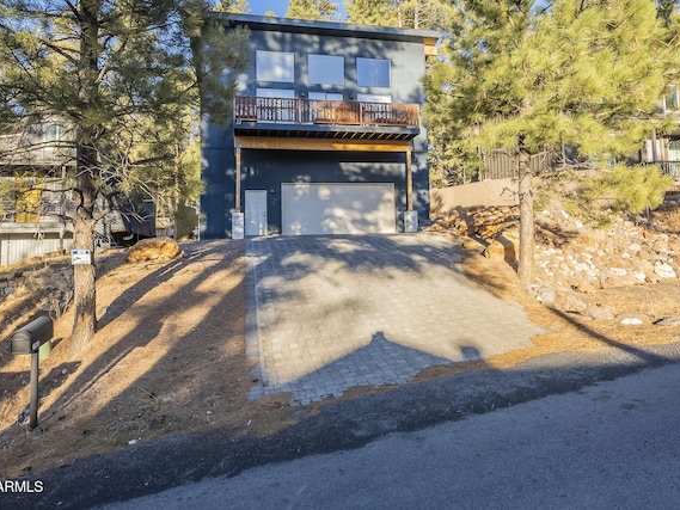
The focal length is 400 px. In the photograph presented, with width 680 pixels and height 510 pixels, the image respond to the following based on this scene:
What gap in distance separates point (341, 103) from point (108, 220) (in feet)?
33.6

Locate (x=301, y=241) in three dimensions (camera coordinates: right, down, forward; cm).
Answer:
(-127, -43, 1336)

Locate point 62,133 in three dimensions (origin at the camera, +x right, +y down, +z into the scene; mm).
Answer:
(-4389, -1928, 6375)

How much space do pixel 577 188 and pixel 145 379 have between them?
12.5 m

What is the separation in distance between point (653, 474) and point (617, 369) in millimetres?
2434

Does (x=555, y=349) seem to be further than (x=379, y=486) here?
Yes

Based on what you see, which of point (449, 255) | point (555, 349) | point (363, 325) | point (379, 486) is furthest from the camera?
point (449, 255)

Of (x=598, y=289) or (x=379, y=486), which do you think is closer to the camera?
(x=379, y=486)

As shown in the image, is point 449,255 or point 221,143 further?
point 221,143

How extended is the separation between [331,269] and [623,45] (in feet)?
24.0

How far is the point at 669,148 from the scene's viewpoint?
66.4ft

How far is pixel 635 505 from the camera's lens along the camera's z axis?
8.25ft

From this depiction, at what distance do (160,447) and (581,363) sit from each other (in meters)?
5.01

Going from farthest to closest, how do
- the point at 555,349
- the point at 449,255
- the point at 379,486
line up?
1. the point at 449,255
2. the point at 555,349
3. the point at 379,486

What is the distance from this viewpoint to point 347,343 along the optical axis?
6309mm

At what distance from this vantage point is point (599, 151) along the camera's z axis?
7.51 m

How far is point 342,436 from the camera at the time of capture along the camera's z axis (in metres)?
3.72

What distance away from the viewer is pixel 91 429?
430 cm

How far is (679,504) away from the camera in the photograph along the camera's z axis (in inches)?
97.9

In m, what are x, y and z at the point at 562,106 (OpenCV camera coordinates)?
(4.02, -2.68, 7.31)

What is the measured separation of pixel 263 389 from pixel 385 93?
1573 cm

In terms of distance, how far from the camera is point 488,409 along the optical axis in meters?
4.11

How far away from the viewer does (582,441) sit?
3341 millimetres
